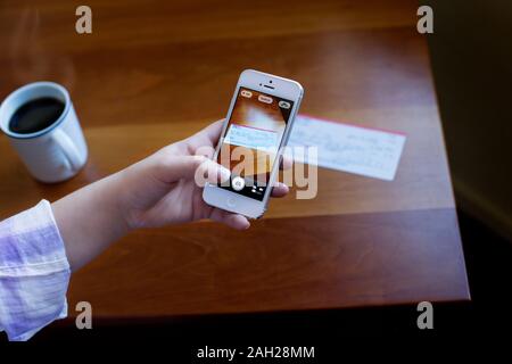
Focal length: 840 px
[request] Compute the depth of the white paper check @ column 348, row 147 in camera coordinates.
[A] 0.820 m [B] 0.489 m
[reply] A
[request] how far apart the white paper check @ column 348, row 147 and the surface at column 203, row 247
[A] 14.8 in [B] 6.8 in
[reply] B
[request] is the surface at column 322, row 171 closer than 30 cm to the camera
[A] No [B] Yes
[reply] A
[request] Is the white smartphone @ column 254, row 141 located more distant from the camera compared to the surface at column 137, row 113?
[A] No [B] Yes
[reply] A
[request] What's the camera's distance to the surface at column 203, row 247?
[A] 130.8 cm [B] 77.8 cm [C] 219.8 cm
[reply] B
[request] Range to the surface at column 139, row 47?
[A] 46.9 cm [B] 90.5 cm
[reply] B
